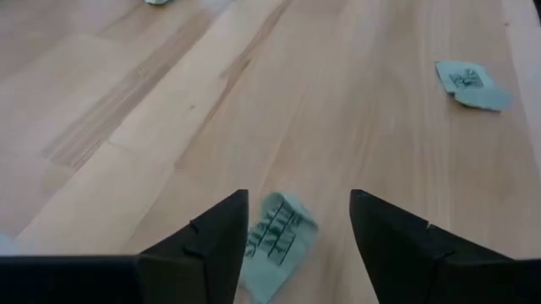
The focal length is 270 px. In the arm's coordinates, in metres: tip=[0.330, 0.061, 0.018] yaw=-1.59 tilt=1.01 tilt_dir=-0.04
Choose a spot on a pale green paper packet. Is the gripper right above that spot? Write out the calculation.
Pale green paper packet: at (282, 236)
Going straight down, the gripper lands at: (293, 221)
Gap right in the image: about -0.005 m
Gap up in the image: about -0.006 m
Image right, in the arm's axes = (cos(yaw), sin(yaw)) = (cos(-1.59), sin(-1.59)) = (-0.019, -1.000)
Image up, in the arm's axes = (-sin(yaw), cos(yaw)) = (1.000, -0.019)
Move = gap right * image right + gap up * image up = -0.005 * (-0.019, -1.000) + (-0.006) * (1.000, -0.019) = (-0.006, 0.005) m
New position = tip + move = (0.330, 0.061) + (-0.006, 0.005) = (0.324, 0.066) m
Length of the move = sqrt((-0.006)^2 + 0.005^2) = 0.008 m
Lined up (within 0.02 m)? 0.008 < 0.02, so yes
